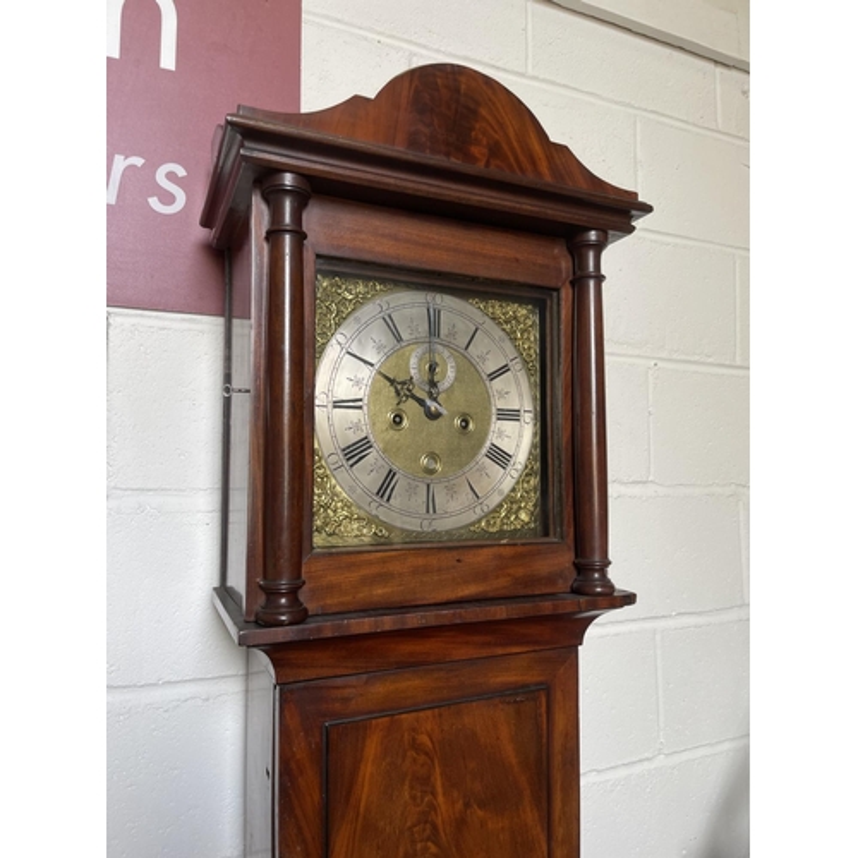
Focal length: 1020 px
(1) What's the physical length of the turned wooden column at x=283, y=404 in centimetres?
Solution: 48.1 cm
(2) is the brass clock dial at x=422, y=416 thinner than 40 cm across
Answer yes or no.
Solution: yes
(3) How far off is the wooden cornice moulding at x=421, y=157 from whoever took this picture in centimetres?
Solution: 114.7 cm
